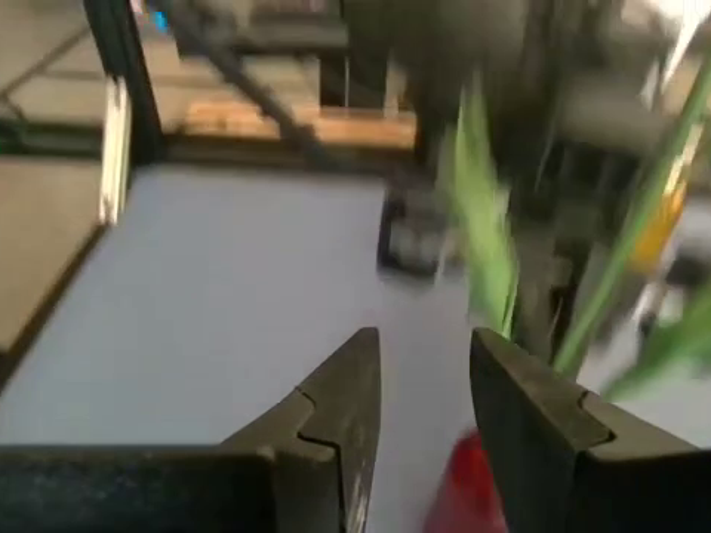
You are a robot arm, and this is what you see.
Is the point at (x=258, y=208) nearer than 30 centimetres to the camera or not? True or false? false
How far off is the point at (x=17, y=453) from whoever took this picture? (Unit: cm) 3.6 centimetres
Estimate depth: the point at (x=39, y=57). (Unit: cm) 286.6 centimetres
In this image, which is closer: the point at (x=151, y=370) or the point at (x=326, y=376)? the point at (x=326, y=376)
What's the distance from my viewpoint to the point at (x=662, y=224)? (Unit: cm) 46.4 centimetres
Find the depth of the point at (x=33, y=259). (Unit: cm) 168.3 centimetres
